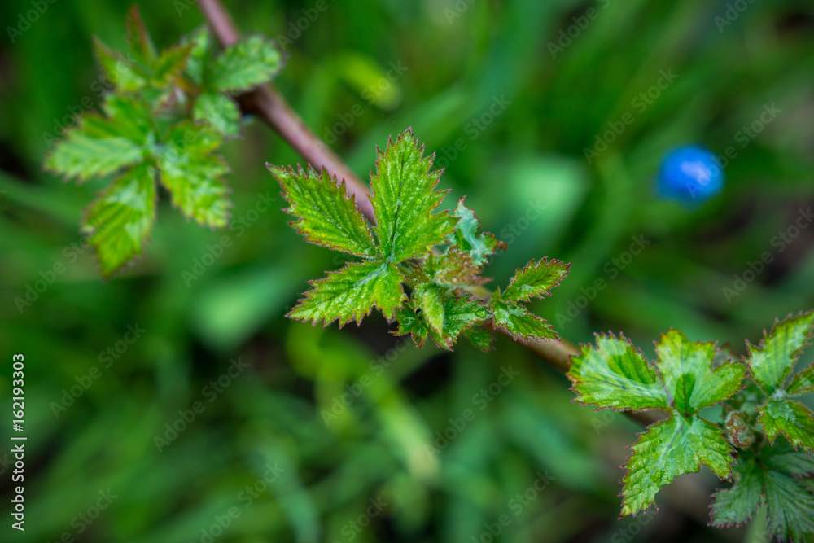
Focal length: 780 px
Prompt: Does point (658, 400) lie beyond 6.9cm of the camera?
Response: yes

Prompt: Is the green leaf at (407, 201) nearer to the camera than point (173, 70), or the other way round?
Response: the green leaf at (407, 201)

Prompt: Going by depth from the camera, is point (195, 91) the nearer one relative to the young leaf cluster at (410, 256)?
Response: no

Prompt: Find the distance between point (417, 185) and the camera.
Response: 16.9cm

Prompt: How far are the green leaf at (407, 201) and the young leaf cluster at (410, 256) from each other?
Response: 1.3cm

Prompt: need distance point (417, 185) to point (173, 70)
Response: 7.7cm

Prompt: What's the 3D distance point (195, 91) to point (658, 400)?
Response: 14.0cm

